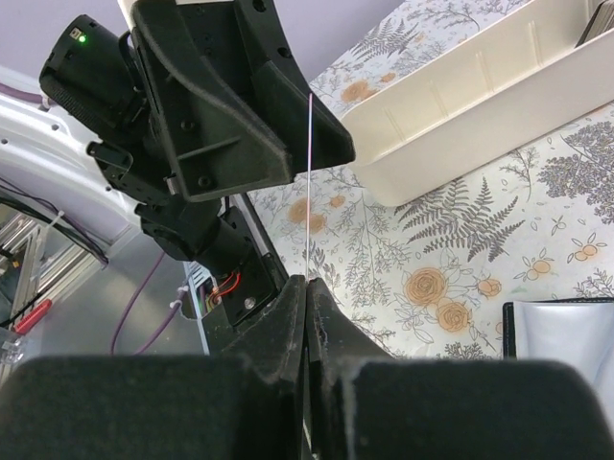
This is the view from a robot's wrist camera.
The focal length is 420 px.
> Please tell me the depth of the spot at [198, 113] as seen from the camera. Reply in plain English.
The scene depth at the spot at [198, 113] is 7.8 inches.
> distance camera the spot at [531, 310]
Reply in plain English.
In camera coordinates, the spot at [531, 310] has a depth of 12.5 inches.
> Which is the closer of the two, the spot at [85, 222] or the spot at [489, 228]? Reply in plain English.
In the comparison between the spot at [85, 222] and the spot at [489, 228], the closer to the camera is the spot at [489, 228].
